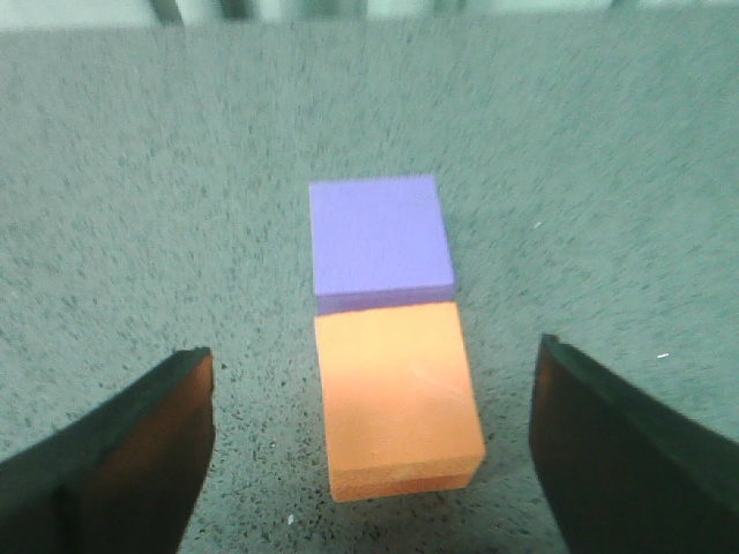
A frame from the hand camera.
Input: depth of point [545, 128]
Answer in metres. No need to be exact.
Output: 0.38 m.
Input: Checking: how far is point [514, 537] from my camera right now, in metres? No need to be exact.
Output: 0.24 m.
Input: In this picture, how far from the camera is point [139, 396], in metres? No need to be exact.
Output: 0.09 m.
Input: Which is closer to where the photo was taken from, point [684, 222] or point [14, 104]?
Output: Point [684, 222].
